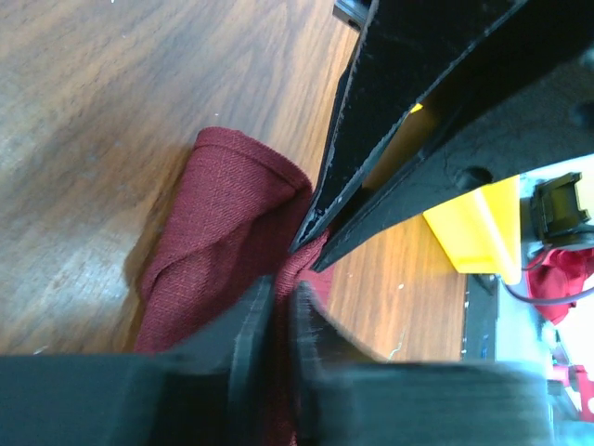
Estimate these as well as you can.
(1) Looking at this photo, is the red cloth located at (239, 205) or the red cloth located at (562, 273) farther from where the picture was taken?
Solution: Probably the red cloth located at (562, 273).
